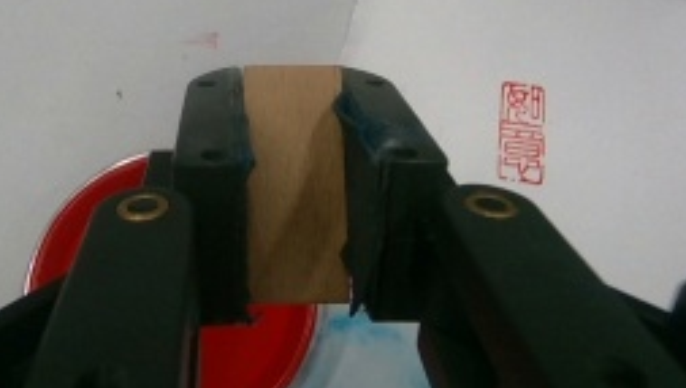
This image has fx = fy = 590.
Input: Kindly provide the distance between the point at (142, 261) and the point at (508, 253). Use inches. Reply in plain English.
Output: The direct distance between the point at (142, 261) and the point at (508, 253) works out to 1.7 in.
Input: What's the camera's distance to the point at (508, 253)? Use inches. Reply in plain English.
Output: In this image, the depth of the point at (508, 253) is roughly 2.9 in.
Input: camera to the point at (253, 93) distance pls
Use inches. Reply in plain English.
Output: The z-distance from the camera to the point at (253, 93) is 3.9 in.
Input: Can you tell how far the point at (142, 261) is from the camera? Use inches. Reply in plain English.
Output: Along the camera's viewing axis, the point at (142, 261) is 2.6 in out.
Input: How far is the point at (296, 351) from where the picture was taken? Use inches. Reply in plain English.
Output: The point at (296, 351) lies at roughly 5.8 in from the camera.
